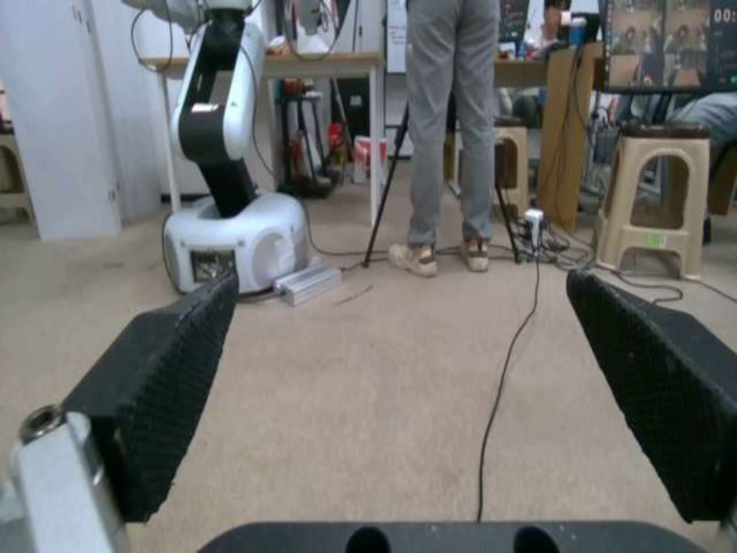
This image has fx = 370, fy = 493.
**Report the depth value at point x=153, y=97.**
213.9 centimetres

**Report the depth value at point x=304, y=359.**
100.1 centimetres

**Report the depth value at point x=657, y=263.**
147.6 centimetres

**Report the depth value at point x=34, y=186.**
177.7 centimetres

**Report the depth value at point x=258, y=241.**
119.2 centimetres

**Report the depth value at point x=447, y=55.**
124.7 centimetres

